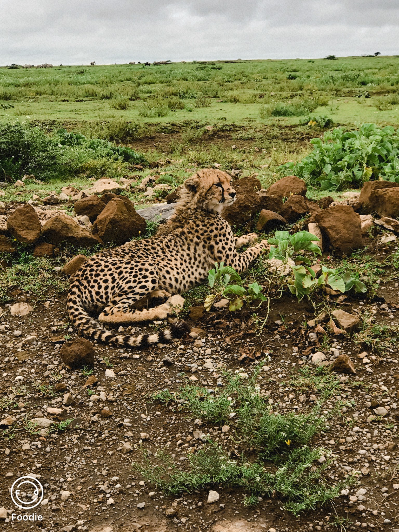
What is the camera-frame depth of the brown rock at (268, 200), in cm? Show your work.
Opposite edges: (257, 194), (281, 199)
True span across the line of sight ≈ 31.9 cm
Apparent span = √((281 - 257)² + (199 - 194)²) = 25 px
Focal length ≈ 470 px
Distance from the camera = focal length · true span / apparent span = 470 · 31.9 / 25 = 599.7 cm
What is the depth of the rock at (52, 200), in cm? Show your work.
Opposite edges: (42, 200), (59, 199)
True span across the line of sight ≈ 26.6 cm
Apparent span = √((59 - 42)² + (200 - 199)²) = 17 px
Distance from the camera = focal length · true span / apparent span = 470 · 26.6 / 17 = 735.4 cm
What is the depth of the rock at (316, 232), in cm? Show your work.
Opposite edges: (313, 222), (321, 249)
True span across the line of sight ≈ 30.8 cm
Apparent span = √((321 - 313)² + (249 - 222)²) = 28 px
Distance from the camera = focal length · true span / apparent span = 470 · 30.8 / 28 = 517.0 cm
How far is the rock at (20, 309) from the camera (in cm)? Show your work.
Opposite edges: (10, 308), (33, 308)
True span across the line of sight ≈ 22.4 cm
Apparent span = 33 - 10 = 23 px
Distance from the camera = focal length · true span / apparent span = 470 · 22.4 / 23 = 457.7 cm
